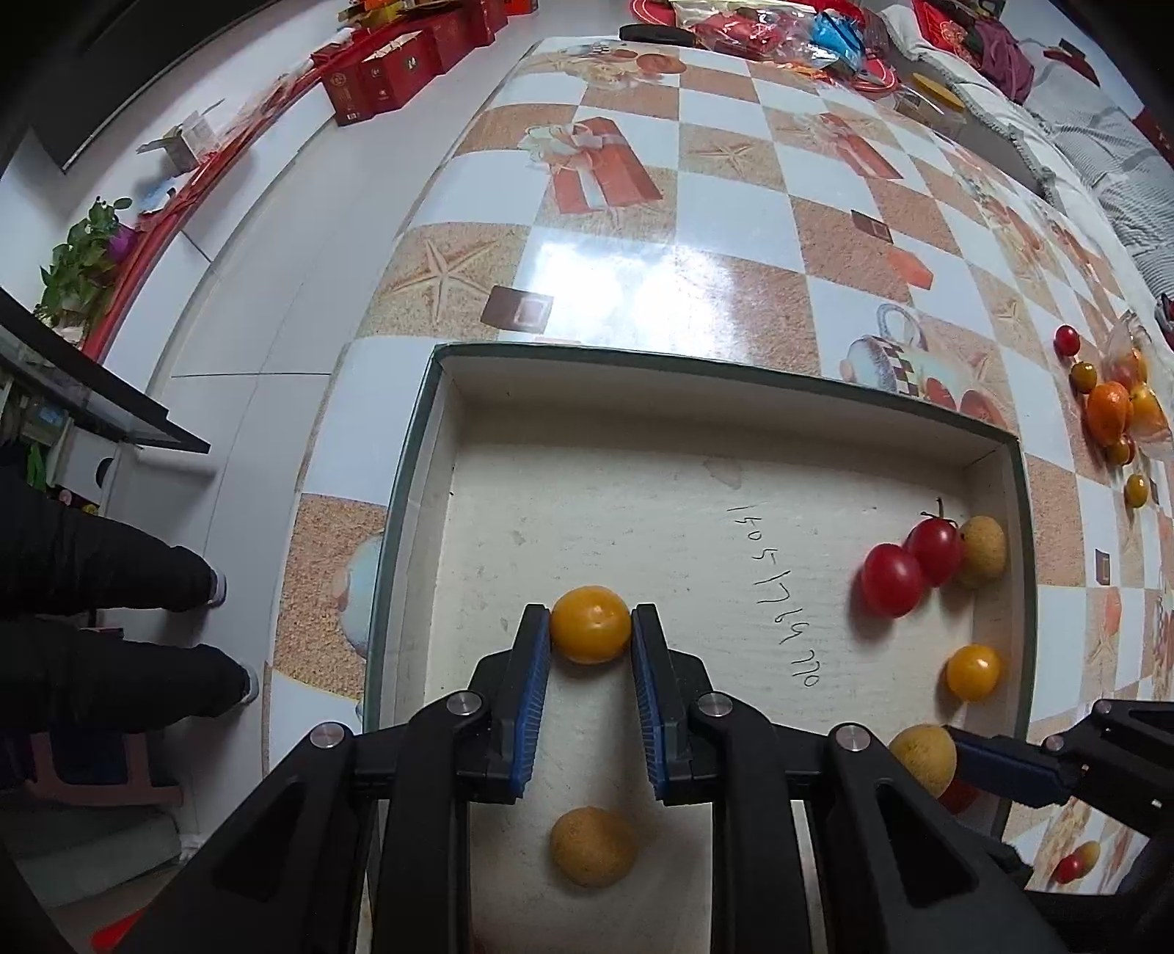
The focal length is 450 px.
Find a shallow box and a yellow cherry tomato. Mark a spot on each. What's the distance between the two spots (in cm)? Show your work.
Shallow box: at (734, 470), depth ≈ 13.9 cm
Yellow cherry tomato: at (591, 624), depth ≈ 11.0 cm
Offset in the image plane ≈ 6.1 cm
Depth offset = 13.9 - 11.0 = 2.9 cm
Total distance = sqrt(offset in the image plane^2 + depth offset^2) = sqrt(6.1^2 + 2.9^2) = 6.8 cm
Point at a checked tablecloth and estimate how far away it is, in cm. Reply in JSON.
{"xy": [660, 243], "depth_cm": 17.1}
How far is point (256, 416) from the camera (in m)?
0.783
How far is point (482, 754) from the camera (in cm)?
7.0
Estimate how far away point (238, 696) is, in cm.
58.9
